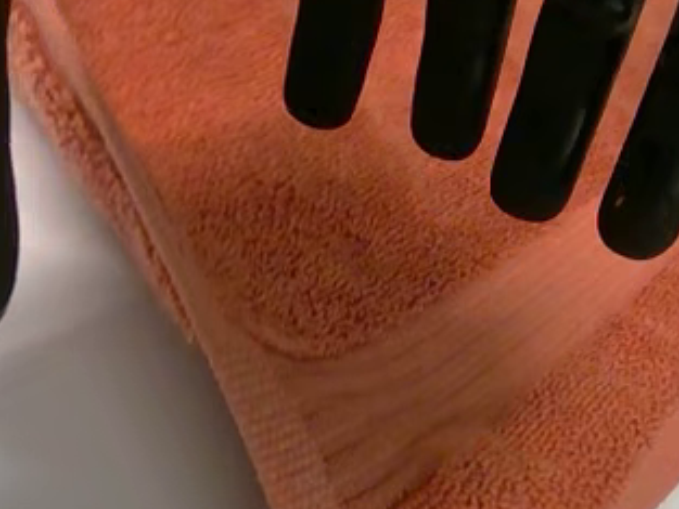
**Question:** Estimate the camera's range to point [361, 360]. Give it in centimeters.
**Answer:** about 18.0 centimeters

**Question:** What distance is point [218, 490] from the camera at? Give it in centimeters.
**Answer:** about 15.6 centimeters

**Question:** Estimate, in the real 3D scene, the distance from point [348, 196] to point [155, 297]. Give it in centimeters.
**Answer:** about 5.6 centimeters

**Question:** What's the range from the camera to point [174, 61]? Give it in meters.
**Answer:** about 0.210 meters

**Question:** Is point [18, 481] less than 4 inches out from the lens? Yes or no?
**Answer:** no

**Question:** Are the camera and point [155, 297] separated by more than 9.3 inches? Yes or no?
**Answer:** no

